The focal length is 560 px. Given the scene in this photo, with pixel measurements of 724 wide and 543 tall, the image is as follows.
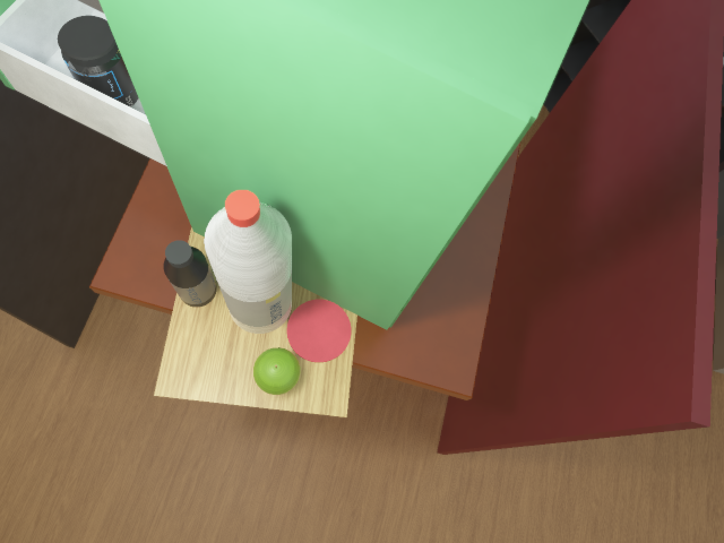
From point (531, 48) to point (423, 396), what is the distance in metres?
1.321

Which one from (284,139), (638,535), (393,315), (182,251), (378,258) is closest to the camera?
(284,139)

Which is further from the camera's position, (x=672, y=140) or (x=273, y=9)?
(x=672, y=140)

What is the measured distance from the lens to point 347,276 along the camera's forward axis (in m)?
0.677

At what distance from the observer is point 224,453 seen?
1.455 metres

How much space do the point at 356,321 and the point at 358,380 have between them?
0.800 metres

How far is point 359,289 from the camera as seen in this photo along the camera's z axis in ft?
2.287

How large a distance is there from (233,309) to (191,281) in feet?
0.200

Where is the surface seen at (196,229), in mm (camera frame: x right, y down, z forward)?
(-236, -60, 792)

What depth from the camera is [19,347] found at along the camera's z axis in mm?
1482

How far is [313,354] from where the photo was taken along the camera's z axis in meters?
0.765

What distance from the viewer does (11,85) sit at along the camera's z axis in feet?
2.271

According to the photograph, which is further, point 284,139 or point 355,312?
point 355,312

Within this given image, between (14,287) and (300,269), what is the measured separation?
75.4cm

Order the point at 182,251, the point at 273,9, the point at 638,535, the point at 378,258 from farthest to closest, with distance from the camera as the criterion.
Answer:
the point at 638,535 > the point at 182,251 > the point at 378,258 > the point at 273,9

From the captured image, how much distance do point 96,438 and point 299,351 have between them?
949 mm

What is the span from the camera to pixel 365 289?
0.686 metres

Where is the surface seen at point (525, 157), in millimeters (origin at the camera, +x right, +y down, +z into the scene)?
(440, -306, 1498)

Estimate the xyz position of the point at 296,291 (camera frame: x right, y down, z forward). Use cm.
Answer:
(-9.3, 2.8, 79.7)

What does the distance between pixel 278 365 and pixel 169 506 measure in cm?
92.1

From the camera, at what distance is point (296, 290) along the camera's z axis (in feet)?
2.617

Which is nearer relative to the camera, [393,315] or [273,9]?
[273,9]

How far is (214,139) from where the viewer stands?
522 mm
